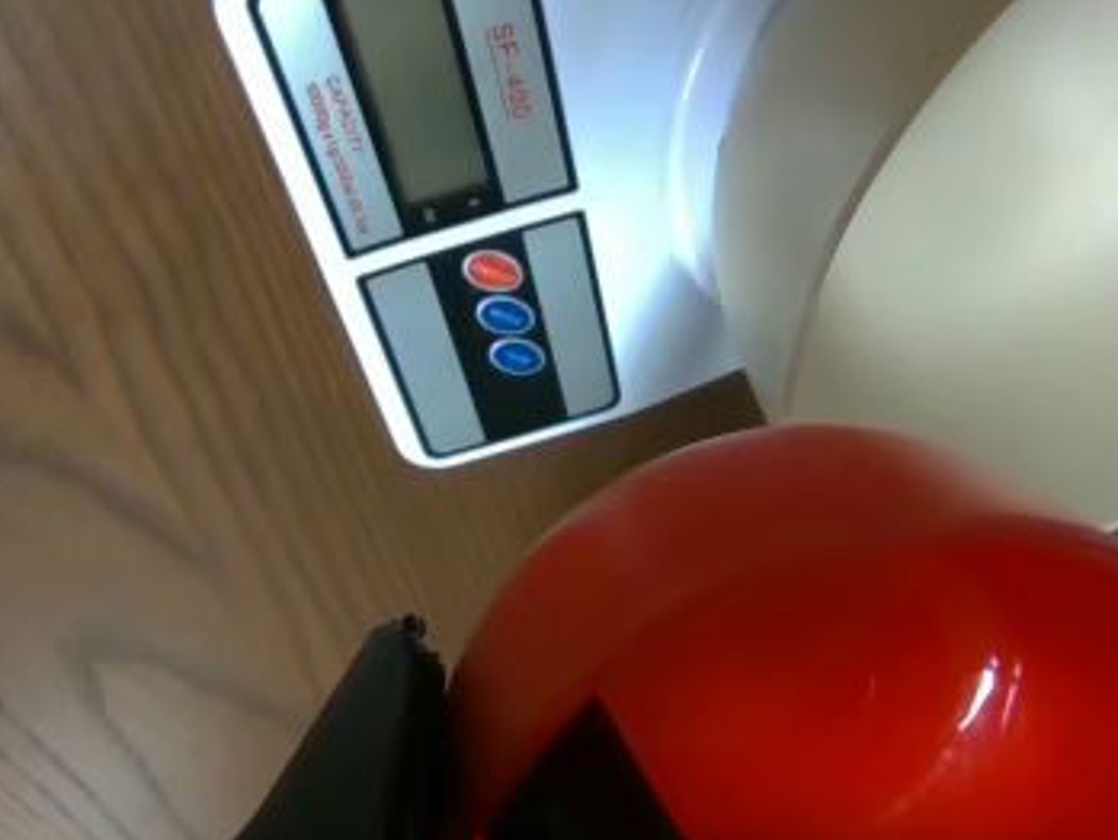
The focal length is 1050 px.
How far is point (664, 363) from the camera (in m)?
0.28
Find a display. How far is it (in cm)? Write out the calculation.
Location: (395, 27)
Edge pixels: (370, 101), (463, 76)
Size in pixels = √((463 - 370)² + (101 - 76)²) = 96 px
Physical size ≈ 2.0 cm
Depth = focal length · physical size / size in pixels = 1050 · 2.0 / 96 = 21.9 cm
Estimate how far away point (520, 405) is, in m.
0.28
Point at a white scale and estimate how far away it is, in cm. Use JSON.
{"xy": [498, 27], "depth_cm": 21.3}
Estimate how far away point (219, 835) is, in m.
0.40
